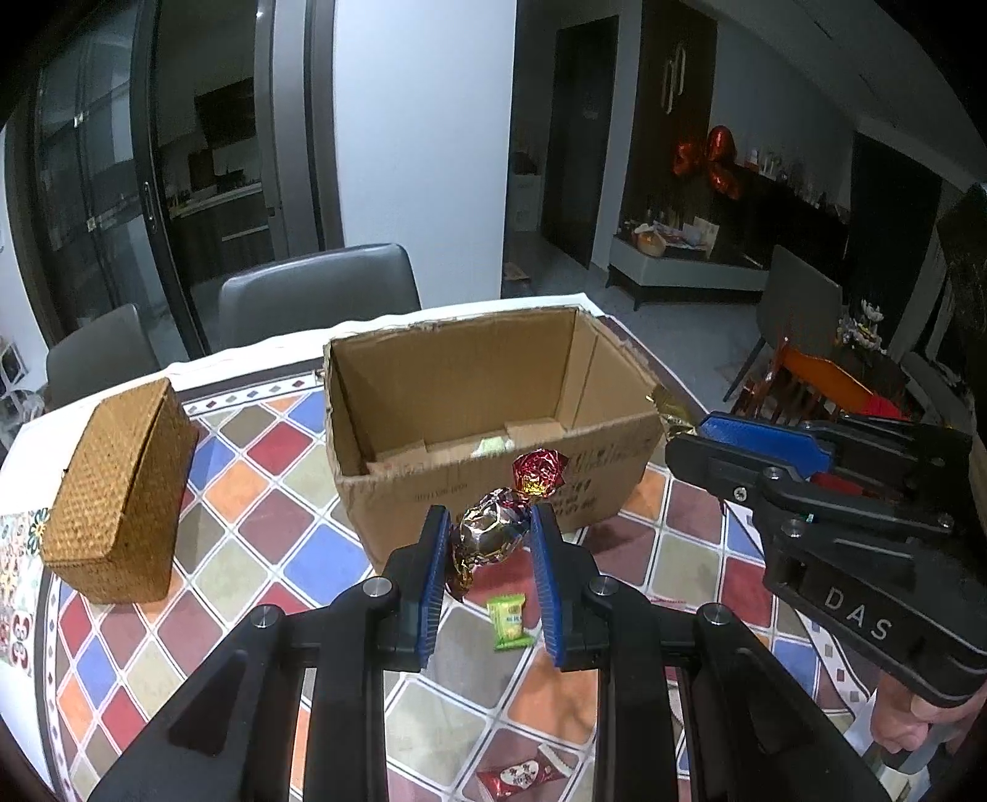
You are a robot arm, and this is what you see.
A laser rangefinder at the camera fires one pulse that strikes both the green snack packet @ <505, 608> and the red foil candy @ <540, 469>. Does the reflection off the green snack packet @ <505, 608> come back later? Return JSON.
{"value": "yes"}
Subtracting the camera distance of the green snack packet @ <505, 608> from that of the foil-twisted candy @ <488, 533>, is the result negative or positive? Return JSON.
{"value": "negative"}
